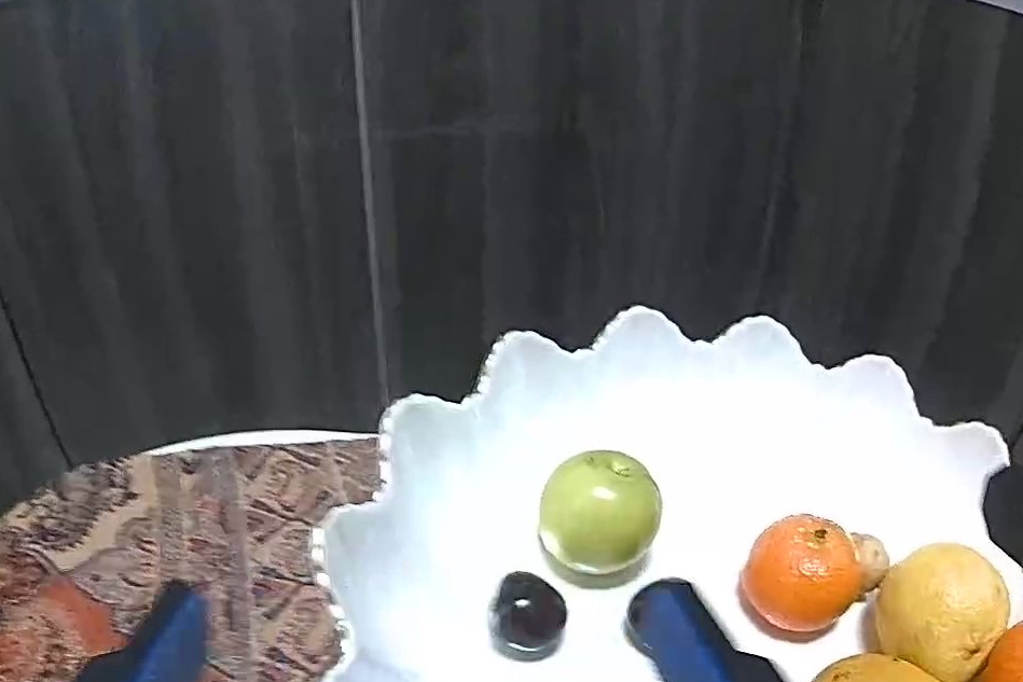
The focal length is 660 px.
Which side of the lemon near x=941, y=612, right or left in the camera view, faces away from the green apple near x=599, y=512?
A. right
B. left
A
The patterned cloth near x=179, y=544 would fall on which page of a book spread, left or right, if the image is printed as-is?
A. left
B. right
A
If someone blew on the lemon near x=941, y=612 from the side facing away from the middle of the photo, which way would it drift in the image, right or left?
A. left
B. right
A
If arms enter from the left and right edges of the photo and the nearer arm always does the grasp, should the right arm take the patterned cloth near x=179, y=544?
A. no
B. yes
A
